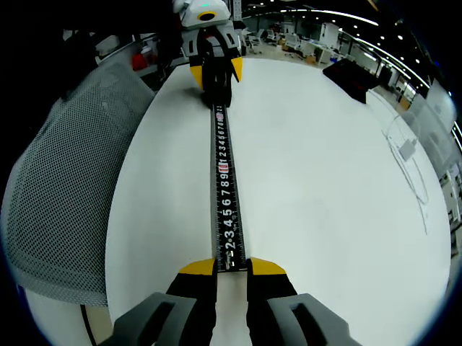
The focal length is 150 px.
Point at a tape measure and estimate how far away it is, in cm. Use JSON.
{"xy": [229, 255], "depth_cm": 11.5}
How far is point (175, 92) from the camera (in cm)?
27.7
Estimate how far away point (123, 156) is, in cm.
21.6
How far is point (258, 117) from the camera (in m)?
0.218
